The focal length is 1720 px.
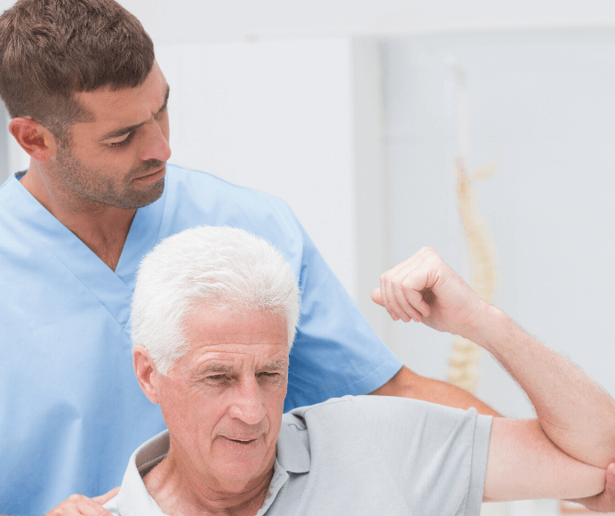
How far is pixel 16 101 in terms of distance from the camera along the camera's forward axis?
2.53m

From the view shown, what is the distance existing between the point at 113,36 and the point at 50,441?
0.66 metres

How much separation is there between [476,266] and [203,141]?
3.12 feet

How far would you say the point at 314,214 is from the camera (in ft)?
13.8

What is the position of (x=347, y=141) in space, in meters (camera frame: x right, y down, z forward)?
(0.10, -0.28, 4.20)

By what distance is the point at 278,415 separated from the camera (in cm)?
217

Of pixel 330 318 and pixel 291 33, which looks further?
pixel 291 33

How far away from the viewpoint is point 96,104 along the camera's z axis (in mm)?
2396

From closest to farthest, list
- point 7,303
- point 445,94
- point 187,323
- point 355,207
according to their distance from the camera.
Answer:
point 187,323
point 7,303
point 355,207
point 445,94

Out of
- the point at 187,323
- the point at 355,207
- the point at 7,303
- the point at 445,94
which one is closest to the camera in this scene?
the point at 187,323

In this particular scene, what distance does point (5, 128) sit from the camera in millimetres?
4989

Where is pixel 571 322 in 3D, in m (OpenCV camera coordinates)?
(0.78, 0.19, 5.11)

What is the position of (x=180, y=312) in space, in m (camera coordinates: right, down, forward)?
(-0.15, 0.07, 2.09)

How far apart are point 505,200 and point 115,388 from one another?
8.73ft

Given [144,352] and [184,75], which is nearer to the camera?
[144,352]

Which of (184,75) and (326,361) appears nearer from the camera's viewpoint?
(326,361)

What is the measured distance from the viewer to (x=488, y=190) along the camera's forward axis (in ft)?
16.8

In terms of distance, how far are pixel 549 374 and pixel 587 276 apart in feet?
9.39

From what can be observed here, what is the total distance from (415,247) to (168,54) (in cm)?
117

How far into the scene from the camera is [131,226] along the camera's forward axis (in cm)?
278

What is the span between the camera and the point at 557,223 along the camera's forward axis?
16.8 feet

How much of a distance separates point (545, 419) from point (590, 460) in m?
0.08

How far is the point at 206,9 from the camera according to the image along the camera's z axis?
4884 millimetres
